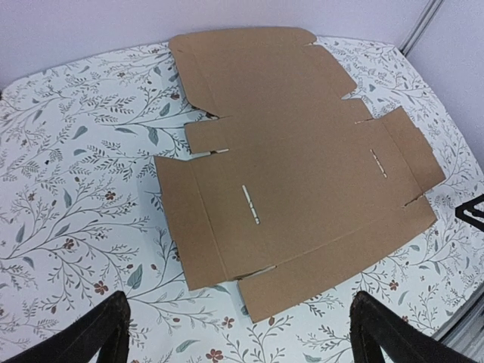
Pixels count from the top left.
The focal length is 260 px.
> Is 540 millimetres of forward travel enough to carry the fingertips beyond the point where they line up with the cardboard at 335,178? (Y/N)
Y.
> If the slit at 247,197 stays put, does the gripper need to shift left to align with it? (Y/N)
N.
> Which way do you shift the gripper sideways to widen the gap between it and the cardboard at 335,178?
left
